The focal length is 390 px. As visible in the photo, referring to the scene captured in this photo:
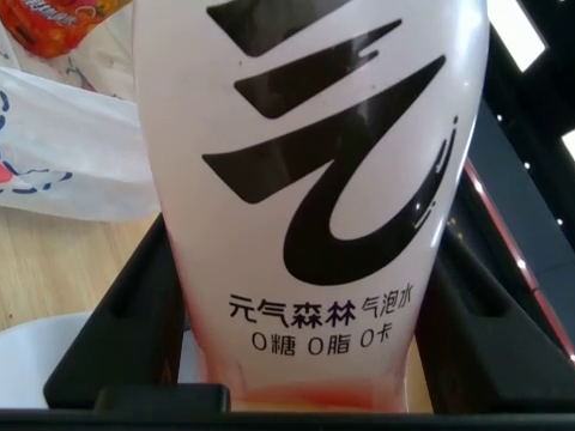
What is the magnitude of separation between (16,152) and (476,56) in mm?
170

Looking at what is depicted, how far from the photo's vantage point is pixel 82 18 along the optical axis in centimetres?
27.1

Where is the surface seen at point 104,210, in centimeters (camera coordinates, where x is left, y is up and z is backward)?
(10.1, 0.3, -20.9)

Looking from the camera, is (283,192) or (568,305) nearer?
(283,192)

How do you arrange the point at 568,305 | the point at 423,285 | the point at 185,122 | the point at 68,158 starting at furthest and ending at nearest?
the point at 568,305 > the point at 68,158 > the point at 423,285 > the point at 185,122

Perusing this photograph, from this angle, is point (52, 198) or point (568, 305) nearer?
point (52, 198)

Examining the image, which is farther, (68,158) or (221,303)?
(68,158)

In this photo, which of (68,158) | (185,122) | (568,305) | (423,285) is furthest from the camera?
(568,305)

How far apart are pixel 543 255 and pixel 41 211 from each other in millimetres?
2815

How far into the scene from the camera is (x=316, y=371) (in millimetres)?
83

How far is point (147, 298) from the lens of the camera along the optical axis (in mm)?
83

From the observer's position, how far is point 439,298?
0.289 ft

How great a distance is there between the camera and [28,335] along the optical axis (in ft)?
0.367

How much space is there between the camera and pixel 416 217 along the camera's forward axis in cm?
7.0

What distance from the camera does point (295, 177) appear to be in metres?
0.061

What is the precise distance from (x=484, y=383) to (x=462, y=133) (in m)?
0.044

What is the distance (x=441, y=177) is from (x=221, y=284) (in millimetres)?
44

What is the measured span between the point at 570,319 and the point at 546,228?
1.811 ft

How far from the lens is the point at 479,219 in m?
2.308

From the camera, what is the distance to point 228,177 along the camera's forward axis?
0.205 ft

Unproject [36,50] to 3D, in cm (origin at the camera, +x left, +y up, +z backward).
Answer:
(18.4, 12.1, -27.5)

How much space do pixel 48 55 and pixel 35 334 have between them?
0.832ft

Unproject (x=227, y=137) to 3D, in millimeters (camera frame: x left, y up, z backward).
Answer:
(9, 12, -60)
